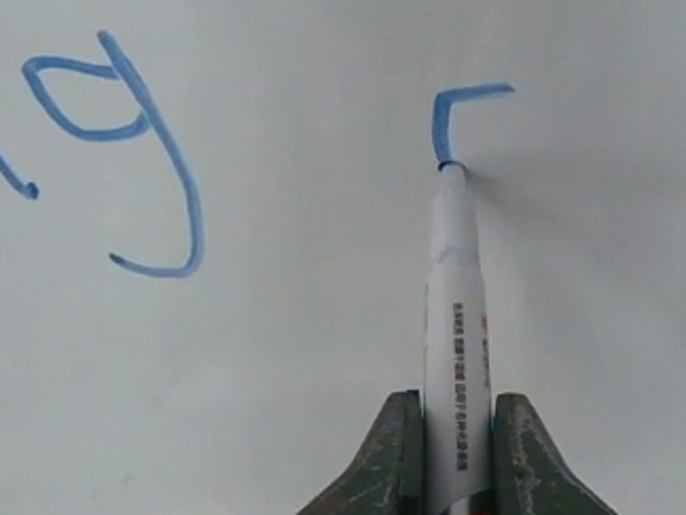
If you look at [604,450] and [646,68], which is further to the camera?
[604,450]

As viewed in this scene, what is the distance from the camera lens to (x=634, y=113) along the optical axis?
159mm

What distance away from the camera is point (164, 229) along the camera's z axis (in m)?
0.204

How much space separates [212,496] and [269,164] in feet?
0.439

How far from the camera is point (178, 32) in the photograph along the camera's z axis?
0.552ft

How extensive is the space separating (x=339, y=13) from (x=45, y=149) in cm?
7.1

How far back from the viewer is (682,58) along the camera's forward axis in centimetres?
15.0

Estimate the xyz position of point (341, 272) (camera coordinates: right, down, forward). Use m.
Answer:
(0.001, 0.003, 0.202)

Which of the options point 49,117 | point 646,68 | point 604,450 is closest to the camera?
point 646,68

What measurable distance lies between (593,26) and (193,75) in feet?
0.238

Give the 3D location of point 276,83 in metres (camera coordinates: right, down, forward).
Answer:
(-0.011, -0.031, 0.171)

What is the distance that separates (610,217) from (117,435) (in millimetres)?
156

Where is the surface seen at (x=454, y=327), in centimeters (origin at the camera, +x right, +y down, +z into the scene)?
(1.7, 1.0, 13.5)

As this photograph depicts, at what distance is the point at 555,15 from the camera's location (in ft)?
0.491

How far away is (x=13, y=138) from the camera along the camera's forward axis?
195 mm

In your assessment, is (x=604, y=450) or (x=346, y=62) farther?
(x=604, y=450)

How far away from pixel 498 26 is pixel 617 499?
148mm

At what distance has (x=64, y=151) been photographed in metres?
0.194

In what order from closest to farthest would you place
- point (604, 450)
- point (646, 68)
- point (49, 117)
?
point (646, 68) → point (49, 117) → point (604, 450)

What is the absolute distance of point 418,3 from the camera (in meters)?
0.154

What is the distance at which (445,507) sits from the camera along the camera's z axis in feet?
0.296

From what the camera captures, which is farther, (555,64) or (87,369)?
(87,369)

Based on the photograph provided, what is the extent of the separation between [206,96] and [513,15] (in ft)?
0.196
